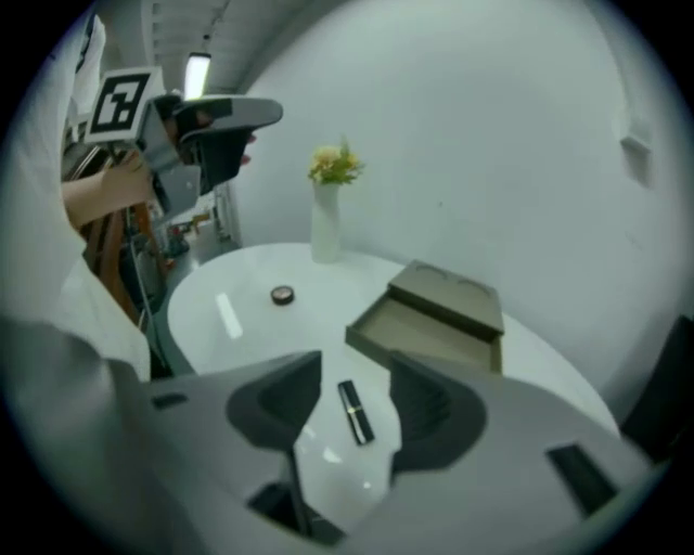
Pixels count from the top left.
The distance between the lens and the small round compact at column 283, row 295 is thirty-two centimetres.
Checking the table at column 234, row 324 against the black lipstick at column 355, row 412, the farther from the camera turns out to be the table.
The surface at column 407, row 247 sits fifty-two centimetres from the camera.
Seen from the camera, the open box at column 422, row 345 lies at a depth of twenty-five centimetres.
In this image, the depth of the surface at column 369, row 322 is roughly twenty-nine centimetres.
